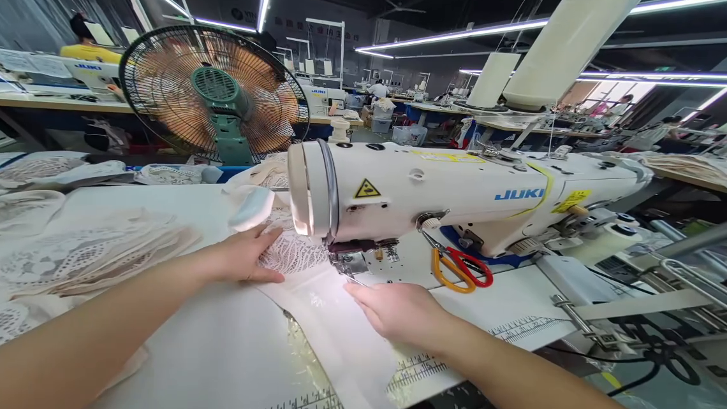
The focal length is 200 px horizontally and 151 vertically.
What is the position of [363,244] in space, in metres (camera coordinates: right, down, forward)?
(0.000, 0.057, 0.213)

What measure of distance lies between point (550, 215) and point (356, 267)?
0.295m

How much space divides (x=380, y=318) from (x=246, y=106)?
2.624ft

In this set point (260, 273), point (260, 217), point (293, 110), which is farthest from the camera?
point (293, 110)

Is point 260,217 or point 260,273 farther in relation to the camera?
point 260,273

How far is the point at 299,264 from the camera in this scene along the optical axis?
0.305 m

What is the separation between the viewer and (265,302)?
0.841ft

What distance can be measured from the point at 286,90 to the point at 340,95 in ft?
2.793

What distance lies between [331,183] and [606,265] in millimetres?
629

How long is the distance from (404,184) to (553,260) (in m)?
0.401

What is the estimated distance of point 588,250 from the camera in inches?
14.17

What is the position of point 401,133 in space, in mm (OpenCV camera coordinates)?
(627, -1531, 3342)

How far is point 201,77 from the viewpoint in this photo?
1.656ft

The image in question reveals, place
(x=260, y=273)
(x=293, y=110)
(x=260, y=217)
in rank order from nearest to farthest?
(x=260, y=217) < (x=260, y=273) < (x=293, y=110)

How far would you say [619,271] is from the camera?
1.296 ft

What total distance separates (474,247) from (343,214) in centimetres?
30.1

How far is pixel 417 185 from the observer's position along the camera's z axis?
16.8 centimetres

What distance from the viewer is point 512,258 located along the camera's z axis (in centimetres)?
36.2

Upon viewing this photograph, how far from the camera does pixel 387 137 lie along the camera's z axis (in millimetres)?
3823

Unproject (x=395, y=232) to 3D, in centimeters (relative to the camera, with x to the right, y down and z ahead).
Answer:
(3.8, 4.4, 23.4)

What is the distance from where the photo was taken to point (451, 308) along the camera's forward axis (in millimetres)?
278
